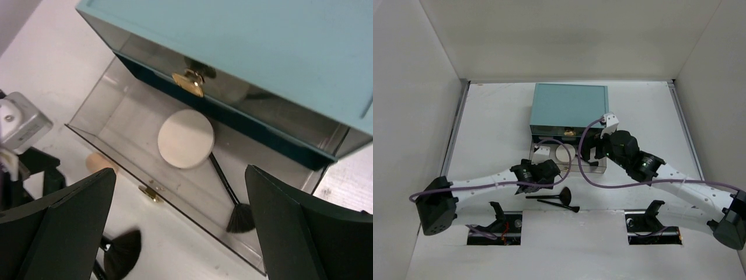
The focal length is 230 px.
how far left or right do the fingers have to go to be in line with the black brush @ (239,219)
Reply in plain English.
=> My estimate is 7.4 cm right.
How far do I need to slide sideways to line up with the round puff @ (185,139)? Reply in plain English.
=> It's 0.3 cm right.
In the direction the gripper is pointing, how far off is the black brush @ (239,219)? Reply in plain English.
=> Around 3.5 cm to go.
